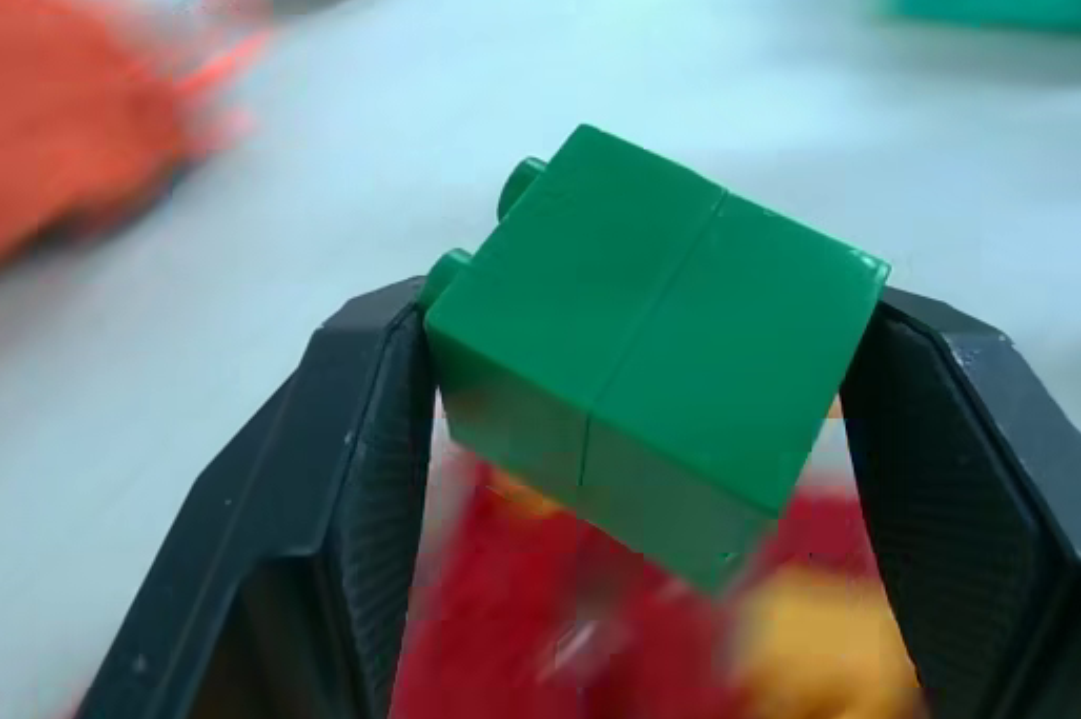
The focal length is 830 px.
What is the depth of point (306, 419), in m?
0.069
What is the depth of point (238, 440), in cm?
6.9
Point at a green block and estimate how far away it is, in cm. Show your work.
Location: (644, 343)
Endpoints: (445, 259), (815, 435)
Span in the image = √((815 - 445)² + (435 - 259)²) = 410 px
Real span ≈ 4.5 cm
Depth = focal length · real span / span in the image = 830 · 4.5 / 410 = 9.1 cm
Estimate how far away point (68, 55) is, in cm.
31.4
